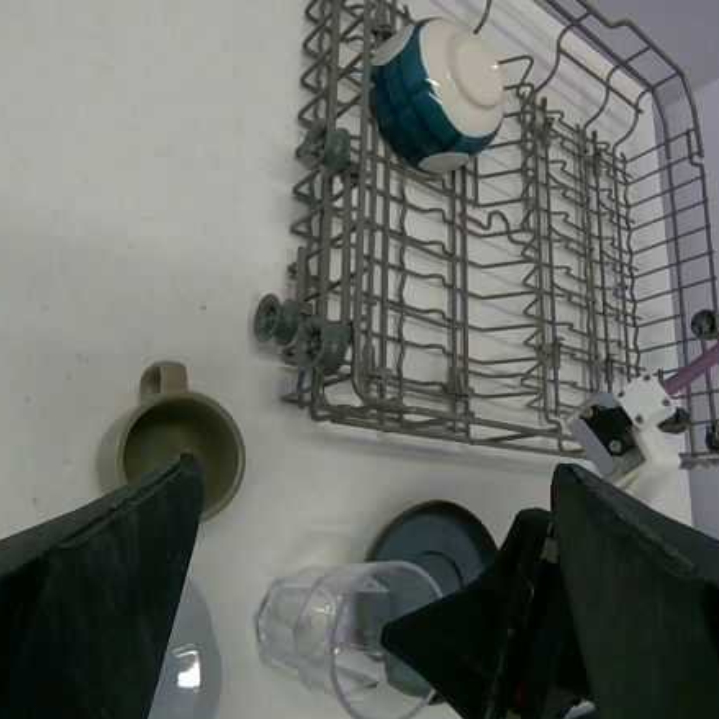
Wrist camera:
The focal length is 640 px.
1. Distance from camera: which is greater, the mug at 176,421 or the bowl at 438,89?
the bowl
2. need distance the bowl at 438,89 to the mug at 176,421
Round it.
about 12in
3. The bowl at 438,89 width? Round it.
about 4in
